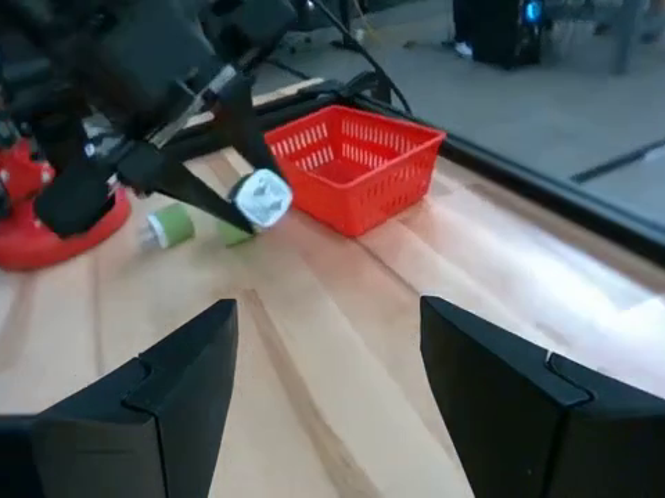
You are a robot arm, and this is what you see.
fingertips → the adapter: 17 cm.
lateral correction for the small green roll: 12 cm left.
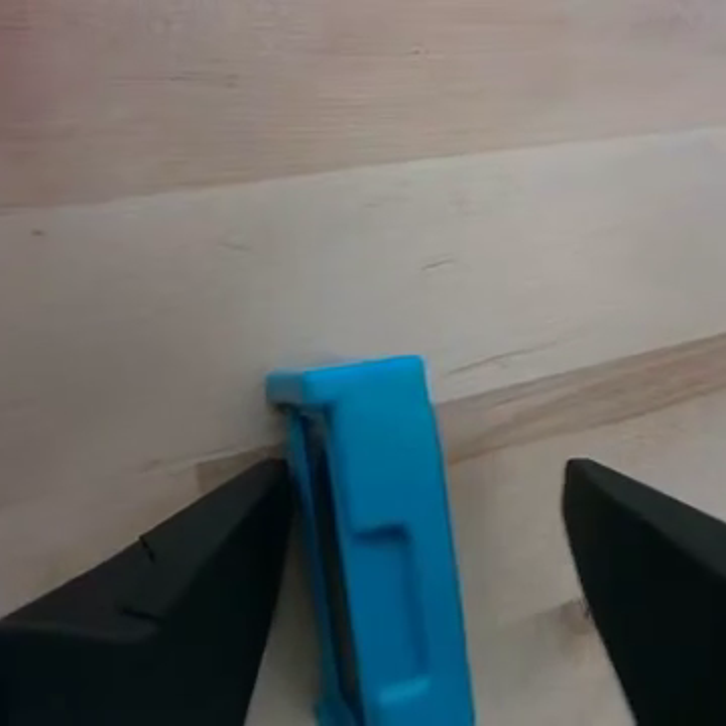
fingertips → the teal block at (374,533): 2 cm.
